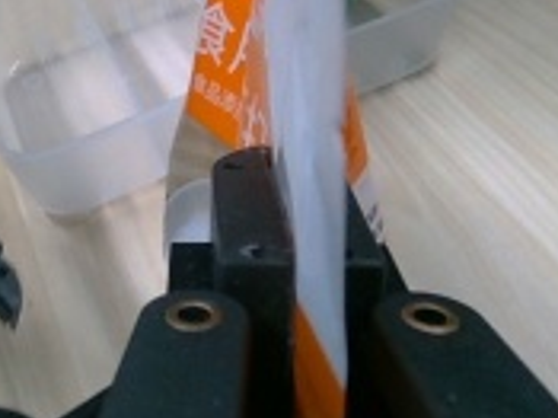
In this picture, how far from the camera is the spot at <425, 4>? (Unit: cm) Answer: The depth is 31.3 cm.
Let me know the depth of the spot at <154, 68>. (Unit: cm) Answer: Depth: 37.4 cm.
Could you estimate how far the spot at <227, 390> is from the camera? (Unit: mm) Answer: The depth is 61 mm.
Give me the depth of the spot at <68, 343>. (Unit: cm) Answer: Roughly 27.0 cm from the viewpoint.
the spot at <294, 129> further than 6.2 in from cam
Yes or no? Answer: no
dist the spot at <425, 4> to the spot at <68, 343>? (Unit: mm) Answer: About 211 mm.
